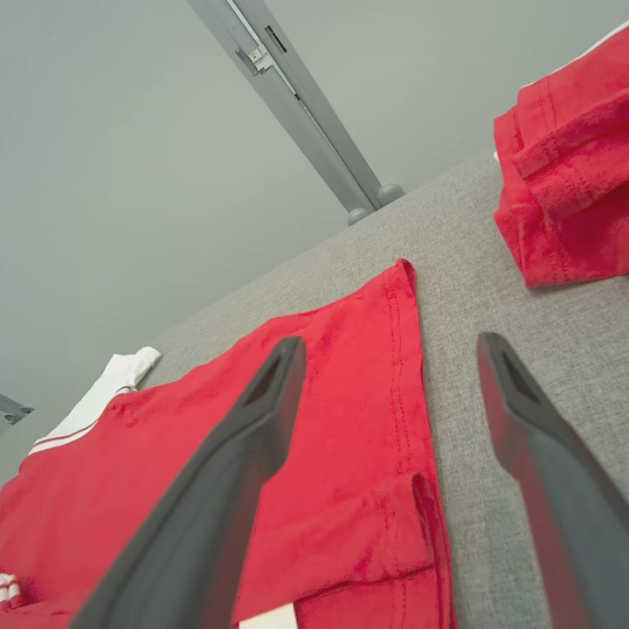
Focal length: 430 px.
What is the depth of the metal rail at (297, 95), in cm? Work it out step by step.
Actual span ≈ 6.9 cm
Edge pixels: (273, 113), (314, 83)
Span in pixels = sqrt((314 - 273)^2 + (113 - 83)^2) = 51 px
Distance = focal length * actual span / span in pixels = 430 * 6.9 / 51 = 58.2 cm
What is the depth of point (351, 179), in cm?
65.2
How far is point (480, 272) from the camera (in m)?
0.234
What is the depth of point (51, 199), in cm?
65.0
